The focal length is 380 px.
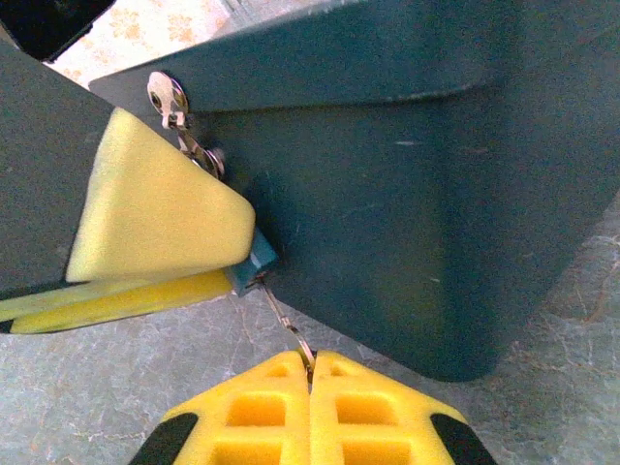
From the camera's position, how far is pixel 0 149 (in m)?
0.068

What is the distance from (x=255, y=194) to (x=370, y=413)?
5.6 cm

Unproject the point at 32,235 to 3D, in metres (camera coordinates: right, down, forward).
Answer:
(-0.050, 0.001, 0.066)

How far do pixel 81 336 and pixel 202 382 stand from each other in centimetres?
16.3

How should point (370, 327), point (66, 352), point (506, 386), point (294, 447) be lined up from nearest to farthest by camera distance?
point (294, 447) → point (370, 327) → point (506, 386) → point (66, 352)

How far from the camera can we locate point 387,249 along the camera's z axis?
71 millimetres

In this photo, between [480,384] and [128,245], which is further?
[480,384]

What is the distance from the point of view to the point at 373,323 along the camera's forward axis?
8.8 cm

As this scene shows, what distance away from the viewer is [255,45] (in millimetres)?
66

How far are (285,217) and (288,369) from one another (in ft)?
0.111

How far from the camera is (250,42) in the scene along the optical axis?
0.219ft

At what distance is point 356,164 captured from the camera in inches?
2.61

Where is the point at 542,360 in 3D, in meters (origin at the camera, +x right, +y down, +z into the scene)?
(0.076, 0.044, 0.125)

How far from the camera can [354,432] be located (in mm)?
60

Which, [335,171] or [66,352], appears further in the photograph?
[66,352]

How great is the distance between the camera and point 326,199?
3.03 inches

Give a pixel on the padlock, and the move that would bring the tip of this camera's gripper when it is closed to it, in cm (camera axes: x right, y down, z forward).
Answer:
(258,263), offset (-1.4, -2.7, 0.1)

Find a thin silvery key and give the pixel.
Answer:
[286,325]
